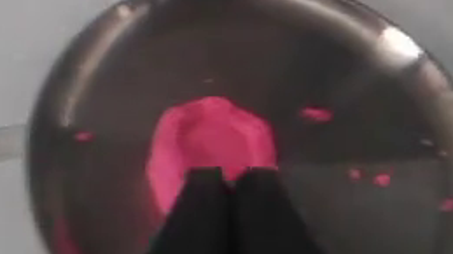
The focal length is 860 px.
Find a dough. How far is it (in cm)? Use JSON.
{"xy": [214, 137], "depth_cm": 44.6}
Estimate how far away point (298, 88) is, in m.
0.505
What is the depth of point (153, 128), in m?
0.469
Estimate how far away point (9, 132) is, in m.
0.465
